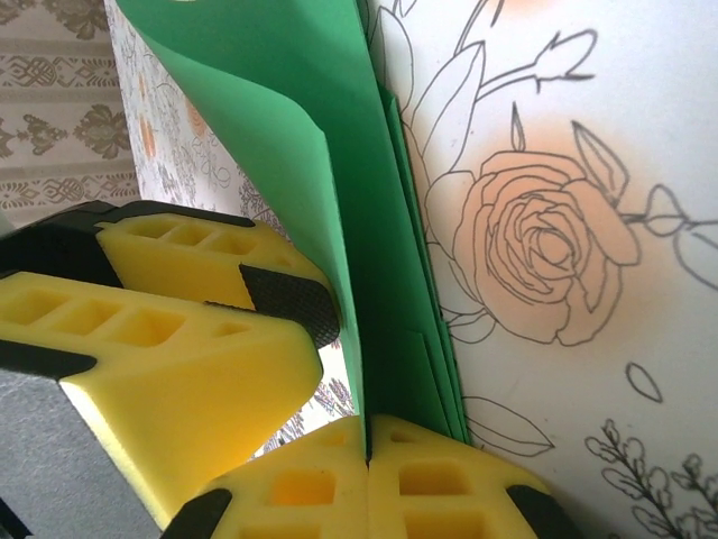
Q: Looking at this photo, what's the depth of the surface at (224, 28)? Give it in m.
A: 0.104 metres.
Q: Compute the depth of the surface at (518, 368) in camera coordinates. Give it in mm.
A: 64 millimetres.
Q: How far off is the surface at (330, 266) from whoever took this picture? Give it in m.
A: 0.098 metres.
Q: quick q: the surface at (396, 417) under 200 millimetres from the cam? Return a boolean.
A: True
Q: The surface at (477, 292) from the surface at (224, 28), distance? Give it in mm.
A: 87 millimetres.
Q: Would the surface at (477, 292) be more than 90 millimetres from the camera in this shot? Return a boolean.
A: False
